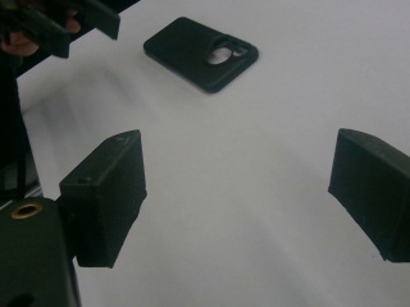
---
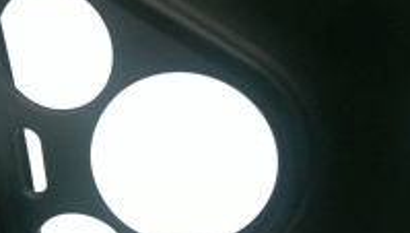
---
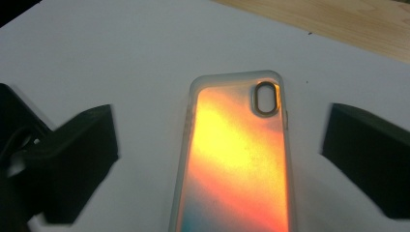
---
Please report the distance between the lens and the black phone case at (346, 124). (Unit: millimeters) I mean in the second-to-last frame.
65

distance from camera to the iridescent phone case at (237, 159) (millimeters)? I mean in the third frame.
148

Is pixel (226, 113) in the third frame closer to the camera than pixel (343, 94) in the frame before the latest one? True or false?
false

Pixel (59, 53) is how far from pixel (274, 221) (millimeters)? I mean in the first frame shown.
215

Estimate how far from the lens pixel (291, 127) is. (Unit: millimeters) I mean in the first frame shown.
241

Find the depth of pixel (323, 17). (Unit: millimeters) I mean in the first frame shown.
314

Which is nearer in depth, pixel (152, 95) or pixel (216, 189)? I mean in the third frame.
pixel (216, 189)

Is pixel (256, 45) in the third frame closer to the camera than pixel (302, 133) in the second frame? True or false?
false

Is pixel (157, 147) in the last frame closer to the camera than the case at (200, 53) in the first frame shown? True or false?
true

